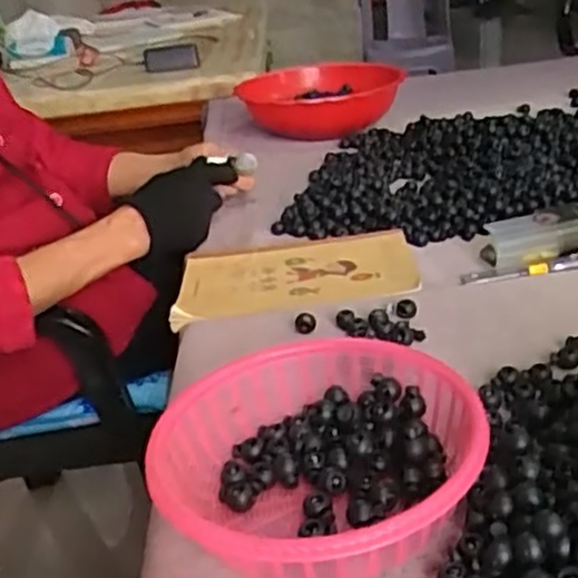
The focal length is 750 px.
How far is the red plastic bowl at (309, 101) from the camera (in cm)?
110.3
